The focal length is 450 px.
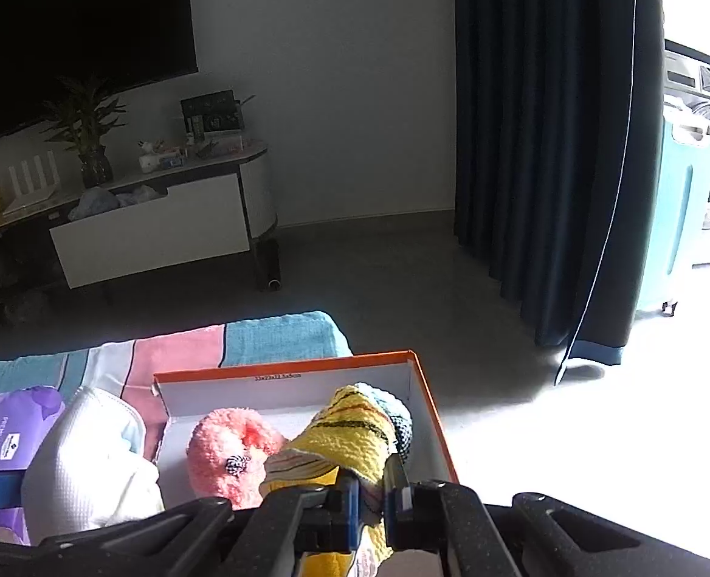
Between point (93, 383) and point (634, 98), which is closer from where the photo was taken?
point (93, 383)

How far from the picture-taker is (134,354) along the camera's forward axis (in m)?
0.48

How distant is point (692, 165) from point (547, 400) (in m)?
0.72

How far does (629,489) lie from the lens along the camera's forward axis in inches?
28.49

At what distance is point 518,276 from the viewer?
120.9 cm

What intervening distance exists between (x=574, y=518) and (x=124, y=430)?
172mm

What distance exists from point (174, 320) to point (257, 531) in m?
1.39

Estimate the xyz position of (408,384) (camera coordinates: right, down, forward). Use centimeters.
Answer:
(4.4, 7.9, 36.9)

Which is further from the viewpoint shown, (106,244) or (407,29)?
(407,29)

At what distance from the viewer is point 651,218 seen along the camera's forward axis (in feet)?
2.61

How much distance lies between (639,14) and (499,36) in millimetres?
609

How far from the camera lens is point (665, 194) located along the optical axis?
0.91 meters

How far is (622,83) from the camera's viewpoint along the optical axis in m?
0.66

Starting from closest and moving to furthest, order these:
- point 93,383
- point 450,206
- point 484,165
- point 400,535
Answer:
point 400,535 → point 93,383 → point 484,165 → point 450,206

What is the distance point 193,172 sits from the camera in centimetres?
122.0

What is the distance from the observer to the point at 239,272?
1577mm

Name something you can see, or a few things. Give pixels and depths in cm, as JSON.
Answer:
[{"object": "orange-rimmed cardboard box", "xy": [428, 411], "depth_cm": 31.6}, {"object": "yellow striped knitted sock", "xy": [346, 447], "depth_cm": 11.8}]

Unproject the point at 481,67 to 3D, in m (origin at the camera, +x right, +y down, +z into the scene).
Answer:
(0.387, -0.713, 1.279)
